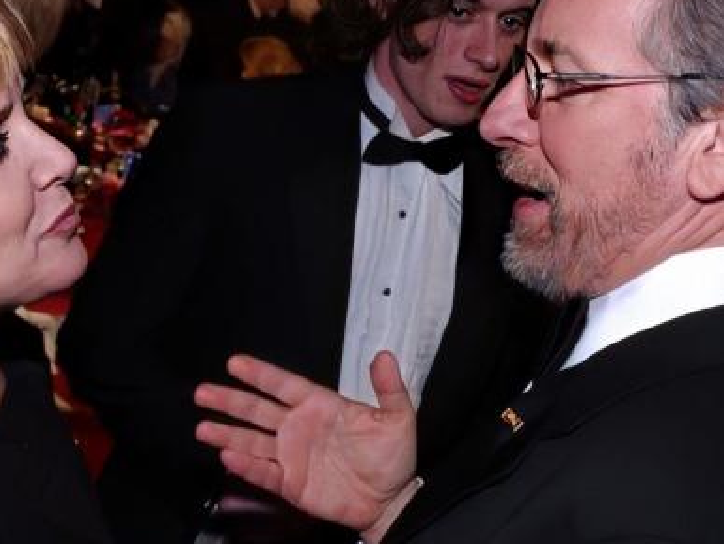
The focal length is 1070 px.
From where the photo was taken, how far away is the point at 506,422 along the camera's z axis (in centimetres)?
149

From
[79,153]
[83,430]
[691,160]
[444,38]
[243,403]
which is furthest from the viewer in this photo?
[79,153]

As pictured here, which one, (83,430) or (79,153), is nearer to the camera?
(83,430)

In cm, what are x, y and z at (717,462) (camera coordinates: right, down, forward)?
(40, 22, 127)

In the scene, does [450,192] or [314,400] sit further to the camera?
[450,192]

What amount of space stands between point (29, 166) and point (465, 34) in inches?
45.5

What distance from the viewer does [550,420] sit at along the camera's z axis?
4.63 ft

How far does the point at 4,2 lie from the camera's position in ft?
4.71

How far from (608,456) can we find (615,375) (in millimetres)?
129

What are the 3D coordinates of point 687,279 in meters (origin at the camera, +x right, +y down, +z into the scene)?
(0.42, 0.01, 1.43)

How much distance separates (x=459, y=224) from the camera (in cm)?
242

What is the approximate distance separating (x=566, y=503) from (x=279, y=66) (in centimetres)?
434

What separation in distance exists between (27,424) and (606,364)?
0.92 m

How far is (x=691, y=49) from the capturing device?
1439 mm

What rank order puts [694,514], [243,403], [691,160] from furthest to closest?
1. [243,403]
2. [691,160]
3. [694,514]

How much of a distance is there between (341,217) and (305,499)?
2.31 ft

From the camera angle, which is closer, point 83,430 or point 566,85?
point 566,85

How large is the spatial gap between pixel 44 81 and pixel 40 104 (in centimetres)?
10

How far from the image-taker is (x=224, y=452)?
5.44 ft

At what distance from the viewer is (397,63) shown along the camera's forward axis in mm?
2345

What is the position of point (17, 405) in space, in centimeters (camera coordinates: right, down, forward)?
(-57, 22, 173)

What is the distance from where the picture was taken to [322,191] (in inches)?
87.5

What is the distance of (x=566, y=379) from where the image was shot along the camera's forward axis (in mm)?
1465
